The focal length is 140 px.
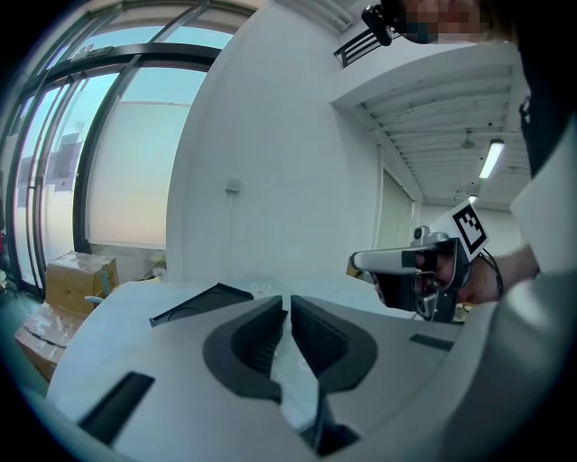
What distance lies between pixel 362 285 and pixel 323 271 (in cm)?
27.6

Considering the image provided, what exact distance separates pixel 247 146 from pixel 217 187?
1.094 ft

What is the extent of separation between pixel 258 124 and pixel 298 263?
3.596ft

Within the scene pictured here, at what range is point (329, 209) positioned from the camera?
4.041 ft

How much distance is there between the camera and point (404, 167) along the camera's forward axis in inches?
89.05

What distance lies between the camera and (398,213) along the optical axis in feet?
9.057

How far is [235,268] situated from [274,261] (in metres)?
0.284

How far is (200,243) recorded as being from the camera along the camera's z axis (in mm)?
718

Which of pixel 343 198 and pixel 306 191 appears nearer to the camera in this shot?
pixel 306 191

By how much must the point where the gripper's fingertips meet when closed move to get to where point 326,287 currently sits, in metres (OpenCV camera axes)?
(0.182, 0.229, 0.524)

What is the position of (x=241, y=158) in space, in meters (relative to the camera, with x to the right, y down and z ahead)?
(-0.301, -0.460, 0.780)

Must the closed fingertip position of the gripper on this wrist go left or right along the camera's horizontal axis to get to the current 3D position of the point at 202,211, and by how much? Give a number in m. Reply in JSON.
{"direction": "left", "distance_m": 0.505}

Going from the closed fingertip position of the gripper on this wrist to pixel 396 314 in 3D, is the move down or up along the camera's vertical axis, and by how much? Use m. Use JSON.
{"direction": "down", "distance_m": 0.273}

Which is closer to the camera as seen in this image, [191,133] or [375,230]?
[191,133]

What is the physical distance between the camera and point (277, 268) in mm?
1009

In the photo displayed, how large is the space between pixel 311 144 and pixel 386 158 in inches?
72.19

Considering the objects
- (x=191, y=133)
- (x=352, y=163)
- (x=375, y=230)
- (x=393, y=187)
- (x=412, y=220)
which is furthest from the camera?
(x=412, y=220)

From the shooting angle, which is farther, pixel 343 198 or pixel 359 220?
pixel 359 220

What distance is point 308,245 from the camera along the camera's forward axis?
114.6 centimetres

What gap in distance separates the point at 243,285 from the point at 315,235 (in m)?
0.769

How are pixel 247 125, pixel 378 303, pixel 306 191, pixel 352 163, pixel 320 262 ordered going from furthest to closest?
1. pixel 352 163
2. pixel 320 262
3. pixel 306 191
4. pixel 247 125
5. pixel 378 303

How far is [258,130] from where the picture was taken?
0.804 metres

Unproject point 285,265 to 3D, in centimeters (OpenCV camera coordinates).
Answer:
(-2.5, 27.5, 104.3)

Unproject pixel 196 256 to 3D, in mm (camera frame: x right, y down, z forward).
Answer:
(-548, 155, 710)

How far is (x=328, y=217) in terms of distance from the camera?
4.052 feet

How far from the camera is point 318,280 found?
718 millimetres

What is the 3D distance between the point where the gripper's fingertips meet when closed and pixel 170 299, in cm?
53.4
